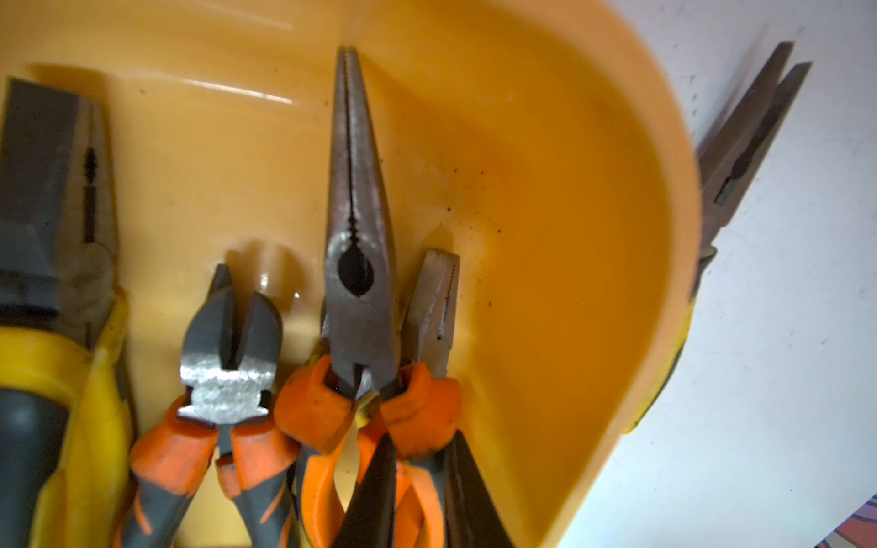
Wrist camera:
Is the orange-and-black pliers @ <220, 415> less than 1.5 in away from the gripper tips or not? No.
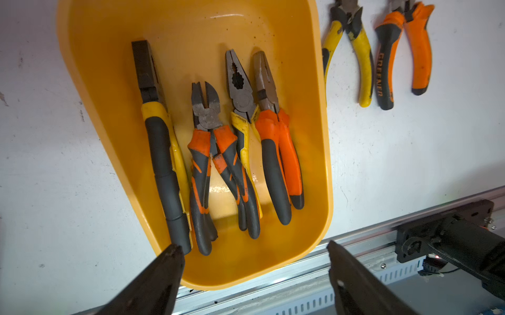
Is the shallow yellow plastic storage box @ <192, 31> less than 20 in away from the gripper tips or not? Yes.
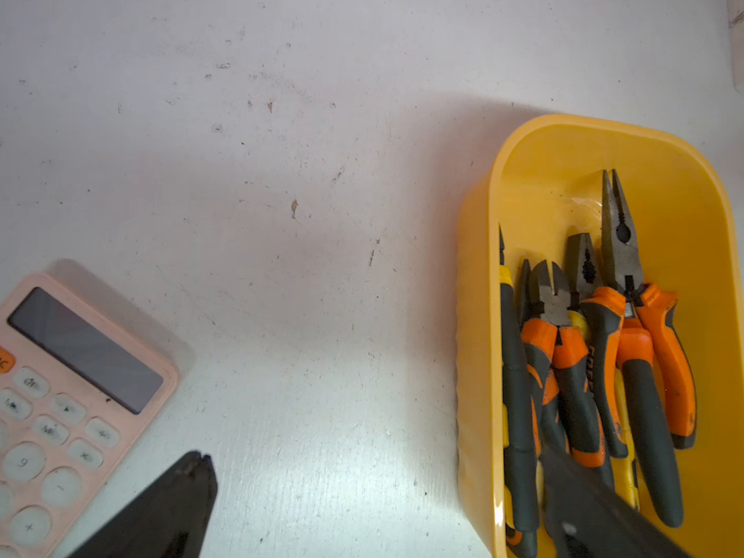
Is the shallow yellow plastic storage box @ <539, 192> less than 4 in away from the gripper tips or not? No.
